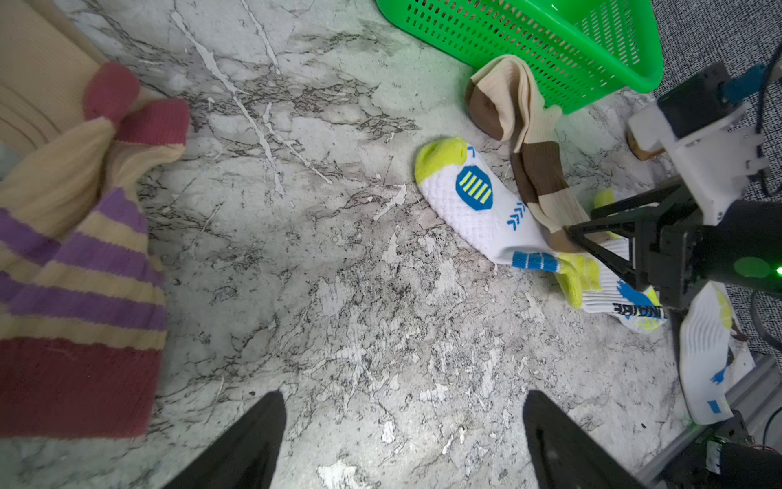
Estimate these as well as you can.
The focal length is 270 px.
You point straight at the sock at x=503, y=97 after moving 0.11 meters to the right and 0.09 meters up.
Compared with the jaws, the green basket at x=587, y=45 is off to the right.
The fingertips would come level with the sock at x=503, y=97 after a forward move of 0.27 meters.
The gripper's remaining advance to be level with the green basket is 0.25 meters.
